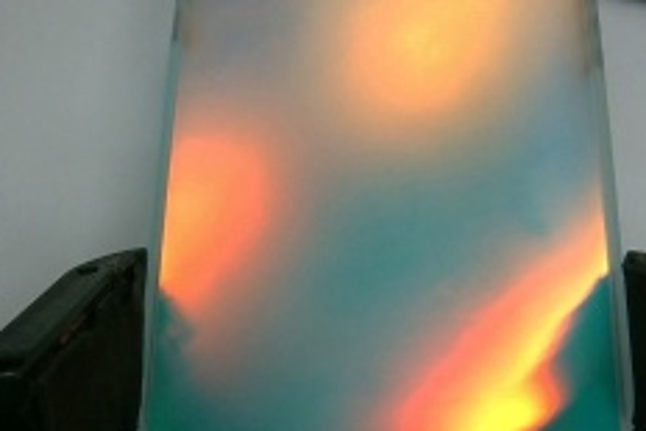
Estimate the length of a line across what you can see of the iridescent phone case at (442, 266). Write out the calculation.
Actual size ≈ 6.3 cm
Edge pixels: (162, 266), (611, 266)
Size in pixels = 611 − 162 = 449 px
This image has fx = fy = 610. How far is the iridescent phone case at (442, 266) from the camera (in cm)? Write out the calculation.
Depth = focal length × actual size ÷ size in pixels = 610 × 6.3 ÷ 449 = 8.6 cm
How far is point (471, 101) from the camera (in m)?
0.09
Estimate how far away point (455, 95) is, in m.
0.09
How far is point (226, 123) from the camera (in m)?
0.09
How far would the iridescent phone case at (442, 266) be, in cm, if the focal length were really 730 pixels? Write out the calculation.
Depth = focal length × actual size ÷ size in pixels = 730 × 6.3 ÷ 449 = 10.2 cm
